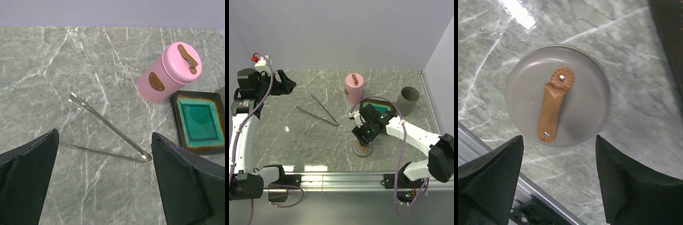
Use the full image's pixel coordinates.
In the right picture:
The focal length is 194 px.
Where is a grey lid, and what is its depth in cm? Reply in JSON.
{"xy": [586, 102], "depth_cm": 18.4}
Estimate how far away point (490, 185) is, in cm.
8.6
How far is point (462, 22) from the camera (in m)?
0.185
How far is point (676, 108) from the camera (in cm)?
19.9
